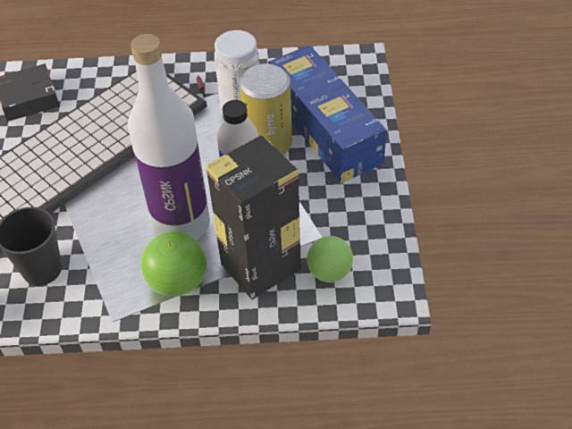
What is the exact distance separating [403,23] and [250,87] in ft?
5.496

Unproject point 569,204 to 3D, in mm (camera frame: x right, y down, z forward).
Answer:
(728, -26, 2215)

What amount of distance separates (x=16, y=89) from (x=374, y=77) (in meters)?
0.530

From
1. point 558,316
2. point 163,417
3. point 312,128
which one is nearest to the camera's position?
point 312,128

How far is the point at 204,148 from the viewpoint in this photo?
1217 millimetres

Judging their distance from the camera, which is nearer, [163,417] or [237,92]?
[237,92]

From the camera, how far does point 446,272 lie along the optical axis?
2095mm

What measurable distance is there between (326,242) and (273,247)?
7.2 centimetres

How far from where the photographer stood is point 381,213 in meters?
1.137

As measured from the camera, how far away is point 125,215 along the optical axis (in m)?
1.145

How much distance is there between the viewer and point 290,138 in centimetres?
119.9

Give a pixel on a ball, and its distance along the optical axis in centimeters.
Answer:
[330, 258], 103.0 centimeters

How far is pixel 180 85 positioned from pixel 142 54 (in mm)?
386

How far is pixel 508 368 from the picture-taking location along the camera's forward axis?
6.323 feet

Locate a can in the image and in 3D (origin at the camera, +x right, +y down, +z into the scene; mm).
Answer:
(268, 103), at (-22, -143, 1114)

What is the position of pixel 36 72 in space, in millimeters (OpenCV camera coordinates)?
(-372, -211, 1287)

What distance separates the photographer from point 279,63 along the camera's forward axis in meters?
1.225

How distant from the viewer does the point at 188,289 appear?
1.030 meters

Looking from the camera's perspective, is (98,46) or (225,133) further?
(98,46)
